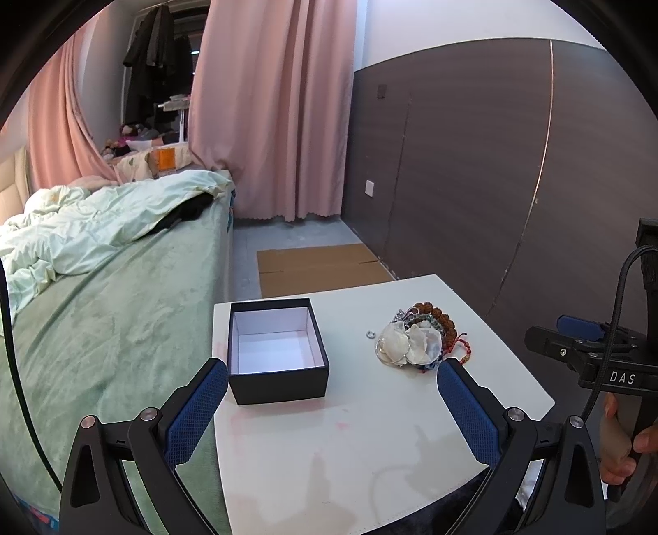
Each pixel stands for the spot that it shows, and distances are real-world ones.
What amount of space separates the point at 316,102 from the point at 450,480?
68.69 inches

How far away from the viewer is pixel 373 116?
3.983ft

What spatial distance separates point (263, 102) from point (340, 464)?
165.4 centimetres

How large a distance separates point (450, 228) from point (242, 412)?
900 millimetres

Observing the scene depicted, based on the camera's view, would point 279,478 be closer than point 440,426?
Yes

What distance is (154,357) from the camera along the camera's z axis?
0.905ft

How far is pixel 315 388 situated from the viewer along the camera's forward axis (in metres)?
0.254

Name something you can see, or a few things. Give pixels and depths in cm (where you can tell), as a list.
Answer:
- green bed (103, 329)
- black box (280, 383): 23.6 cm
- small ring (370, 333)

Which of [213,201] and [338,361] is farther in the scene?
[213,201]

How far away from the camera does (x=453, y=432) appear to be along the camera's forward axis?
230 millimetres

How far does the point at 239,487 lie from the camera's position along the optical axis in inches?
6.65

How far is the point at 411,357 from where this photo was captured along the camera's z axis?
30.1 centimetres

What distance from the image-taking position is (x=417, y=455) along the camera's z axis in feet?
0.690

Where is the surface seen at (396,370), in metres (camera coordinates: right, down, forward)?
(0.085, 0.109, 0.309)

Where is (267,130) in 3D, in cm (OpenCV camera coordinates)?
(-38.3, -94.1, 129.3)

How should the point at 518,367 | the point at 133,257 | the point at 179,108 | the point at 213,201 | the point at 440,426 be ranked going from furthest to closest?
the point at 179,108 → the point at 213,201 → the point at 133,257 → the point at 518,367 → the point at 440,426

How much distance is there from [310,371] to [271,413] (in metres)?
0.072

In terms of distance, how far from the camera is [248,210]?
1.604 metres
